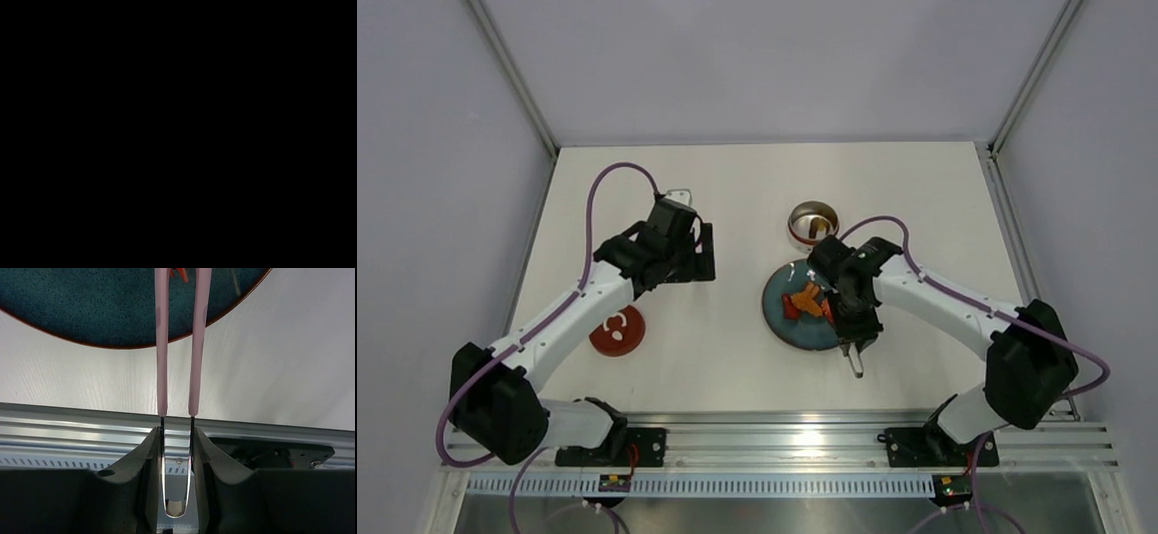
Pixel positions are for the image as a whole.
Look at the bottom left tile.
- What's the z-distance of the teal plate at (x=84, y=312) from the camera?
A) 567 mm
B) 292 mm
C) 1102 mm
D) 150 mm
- D
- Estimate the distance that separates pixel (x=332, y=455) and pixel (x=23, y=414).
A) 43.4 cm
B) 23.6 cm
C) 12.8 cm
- A
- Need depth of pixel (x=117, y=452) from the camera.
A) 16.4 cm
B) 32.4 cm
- B
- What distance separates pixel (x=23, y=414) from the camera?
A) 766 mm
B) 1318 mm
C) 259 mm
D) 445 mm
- C
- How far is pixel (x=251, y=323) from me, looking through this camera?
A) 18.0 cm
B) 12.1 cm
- A
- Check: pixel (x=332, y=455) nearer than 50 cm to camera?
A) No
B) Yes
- B
